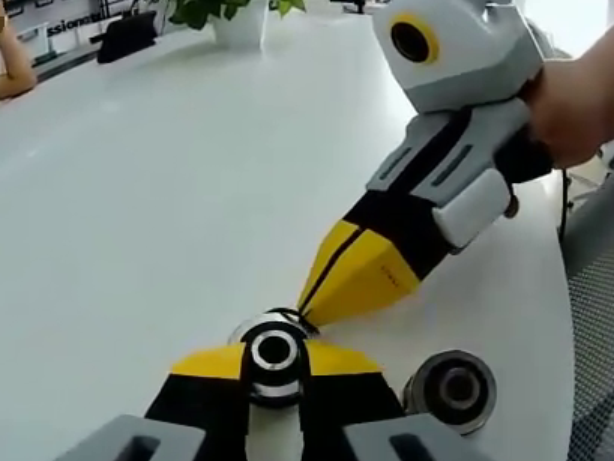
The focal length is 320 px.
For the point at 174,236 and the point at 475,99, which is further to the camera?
the point at 174,236

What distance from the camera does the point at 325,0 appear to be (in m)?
1.581

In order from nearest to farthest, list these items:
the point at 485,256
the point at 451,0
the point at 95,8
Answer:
the point at 451,0, the point at 485,256, the point at 95,8

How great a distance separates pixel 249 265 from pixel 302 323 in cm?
5.9

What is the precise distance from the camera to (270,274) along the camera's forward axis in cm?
18.2

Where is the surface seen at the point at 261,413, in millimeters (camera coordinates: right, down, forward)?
(-18, 81, 123)

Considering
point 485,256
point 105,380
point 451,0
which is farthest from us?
point 485,256

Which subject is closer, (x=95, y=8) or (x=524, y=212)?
(x=524, y=212)

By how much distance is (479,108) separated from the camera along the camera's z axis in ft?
0.419

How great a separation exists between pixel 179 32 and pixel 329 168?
3.993 feet

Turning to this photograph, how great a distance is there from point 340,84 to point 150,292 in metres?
0.392

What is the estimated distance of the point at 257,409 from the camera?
0.124m

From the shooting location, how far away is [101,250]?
0.188 m

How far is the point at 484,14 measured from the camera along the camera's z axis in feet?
0.329

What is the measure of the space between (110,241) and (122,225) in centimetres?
1.6

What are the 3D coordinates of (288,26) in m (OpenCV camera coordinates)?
(-0.057, -0.731, 0.977)

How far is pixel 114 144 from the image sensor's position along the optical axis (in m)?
0.302

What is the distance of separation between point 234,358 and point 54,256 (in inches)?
7.10

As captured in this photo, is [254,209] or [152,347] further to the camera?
[254,209]

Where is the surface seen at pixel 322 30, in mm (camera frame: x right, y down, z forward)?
(56, -639, 882)

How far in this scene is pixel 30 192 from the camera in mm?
235

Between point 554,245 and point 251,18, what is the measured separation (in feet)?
2.388

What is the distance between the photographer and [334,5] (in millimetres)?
1659
